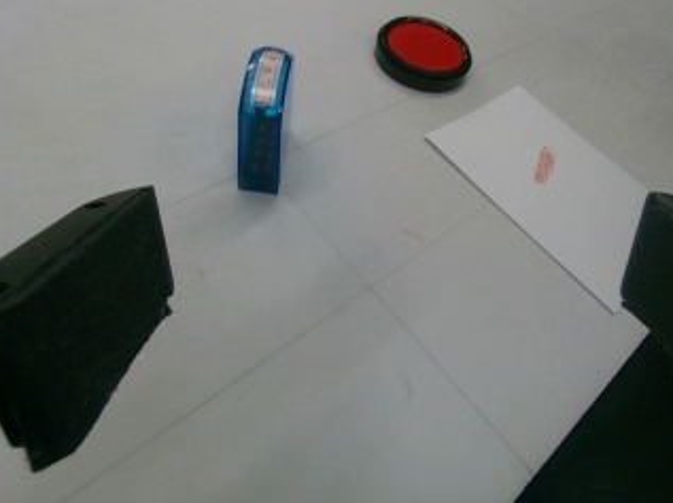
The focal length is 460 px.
In a left-right mirrored copy of this photo, which side shows the red imprint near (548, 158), left or right? -> left
To slide the red imprint toward the blue-cased stamp, which way should I push it, right or left, from the camera's view? -> left
Of the statements the red imprint is nearer or the blue-cased stamp is nearer, regarding closeness to the lens, which one holds? -> the blue-cased stamp is nearer
